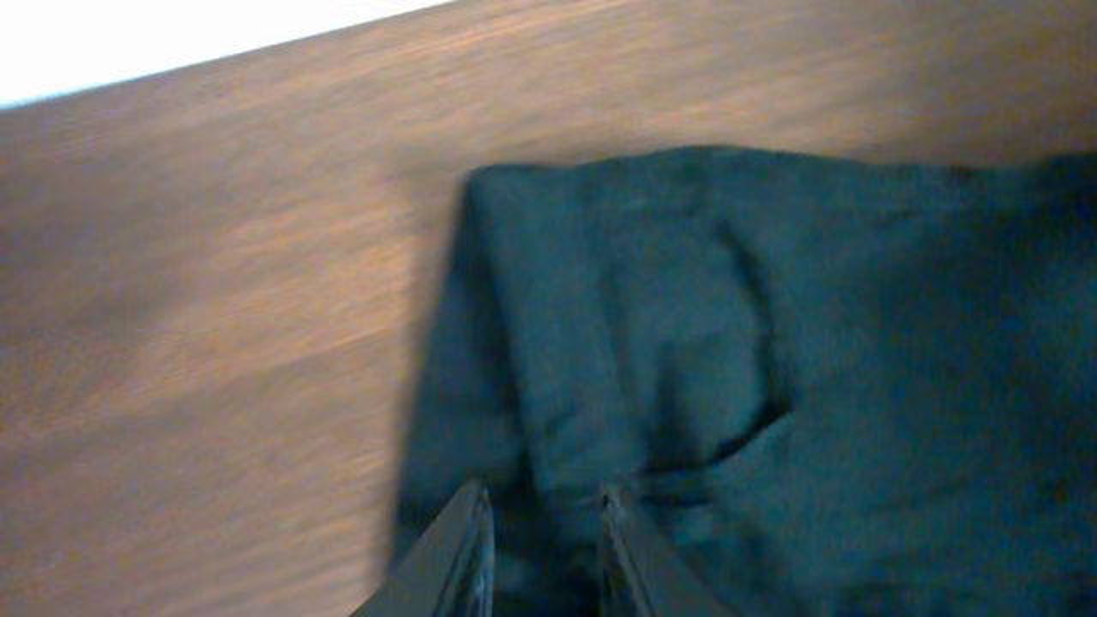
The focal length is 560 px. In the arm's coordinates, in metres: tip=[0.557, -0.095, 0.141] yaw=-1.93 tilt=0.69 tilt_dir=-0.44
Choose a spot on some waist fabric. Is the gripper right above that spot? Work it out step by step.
Waist fabric: pixel (773, 343)
Where the gripper would land: (523, 466)
Gap right in the image ≈ 0.113 m
Gap up in the image ≈ 0.055 m
Image right, in the arm's axes = (cos(yaw), sin(yaw)) = (cos(-1.93), sin(-1.93)) = (-0.352, -0.936)
Image up, in the arm's axes = (-sin(yaw), cos(yaw)) = (0.936, -0.352)
Move = gap right · image right + gap up · image up = 0.113 · (-0.352, -0.936) + 0.055 · (0.936, -0.352) = (0.012, -0.125) m
Goal = tip + move = (0.557, -0.095) + (0.012, -0.125) = (0.569, -0.220) m
Length of the move = √(0.012² + (-0.125)²) = 0.126 m
Lined up (within 0.02 m)? 0.126 ≥ 0.02, so no
